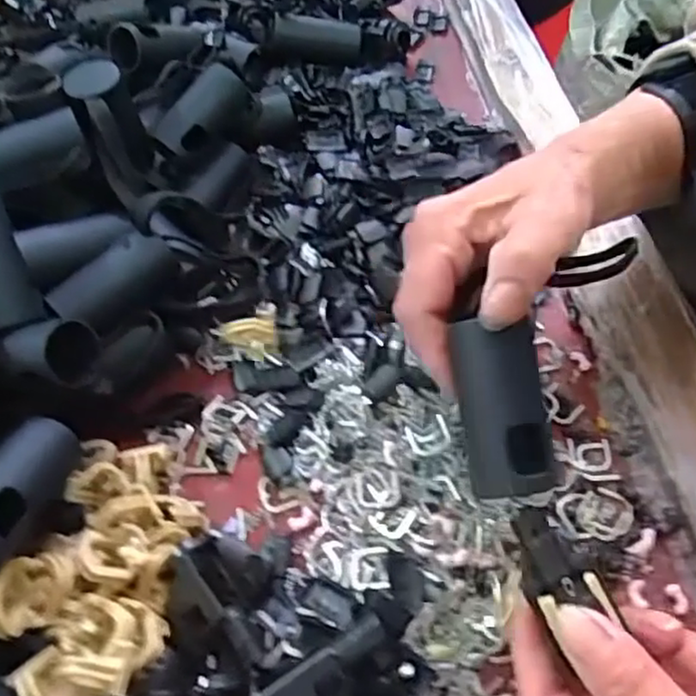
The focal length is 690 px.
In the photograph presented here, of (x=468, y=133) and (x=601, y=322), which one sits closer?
(x=601, y=322)

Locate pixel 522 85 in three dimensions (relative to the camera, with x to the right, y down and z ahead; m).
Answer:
(0.117, -0.176, 0.441)

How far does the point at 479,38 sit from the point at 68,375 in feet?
1.183

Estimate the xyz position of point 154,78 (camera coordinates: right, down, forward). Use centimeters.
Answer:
(-13.0, -18.1, 45.0)

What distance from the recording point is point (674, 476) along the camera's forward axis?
0.301 metres

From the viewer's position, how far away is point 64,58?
1.434 ft

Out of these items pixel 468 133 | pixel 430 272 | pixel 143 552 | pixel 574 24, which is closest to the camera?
pixel 430 272

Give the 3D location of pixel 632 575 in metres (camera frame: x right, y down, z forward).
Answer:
(0.119, 0.094, 0.292)

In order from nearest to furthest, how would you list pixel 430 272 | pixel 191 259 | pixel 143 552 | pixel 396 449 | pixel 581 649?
pixel 581 649 → pixel 430 272 → pixel 143 552 → pixel 396 449 → pixel 191 259

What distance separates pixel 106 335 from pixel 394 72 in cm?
27.0

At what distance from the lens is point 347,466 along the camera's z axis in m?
0.325

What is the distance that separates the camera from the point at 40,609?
0.900ft

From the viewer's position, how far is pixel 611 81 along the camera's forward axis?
42.1 cm

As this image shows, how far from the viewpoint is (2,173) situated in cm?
34.0

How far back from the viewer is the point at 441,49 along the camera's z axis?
0.494 metres

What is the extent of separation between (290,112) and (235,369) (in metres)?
0.179

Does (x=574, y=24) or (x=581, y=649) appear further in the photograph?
(x=574, y=24)

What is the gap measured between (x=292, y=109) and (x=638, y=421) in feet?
0.918

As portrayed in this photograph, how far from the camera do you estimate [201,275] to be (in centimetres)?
37.5

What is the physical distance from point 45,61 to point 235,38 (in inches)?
5.03

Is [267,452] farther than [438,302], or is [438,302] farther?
[267,452]

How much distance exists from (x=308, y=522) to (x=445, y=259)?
0.457ft

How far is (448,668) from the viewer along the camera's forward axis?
0.915ft
